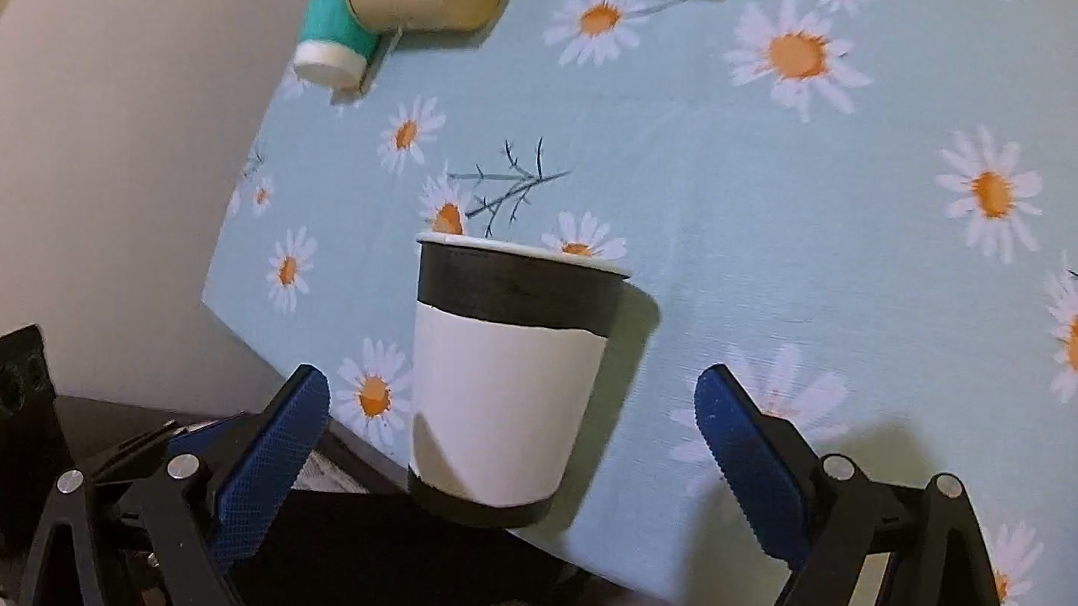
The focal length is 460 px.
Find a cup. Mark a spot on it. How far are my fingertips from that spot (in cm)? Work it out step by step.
Where the fingertips would meet: at (512, 373), depth ≈ 12.9 cm
Cup: at (511, 324), depth ≈ 12.8 cm
Ahead = object depth − fingertip depth = 12.8 − 12.9 = -0.1 cm
Right of the fingertips ≈ 0.0 cm
Down from the fingertips ≈ -1.5 cm
Total distance = √(ahead² + right² + down²) = √((-0.1)² + 0.0² + (-1.5)²) = 1.5 cm
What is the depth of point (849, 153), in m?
0.14
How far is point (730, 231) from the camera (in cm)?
16.0
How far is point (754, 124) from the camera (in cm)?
16.4
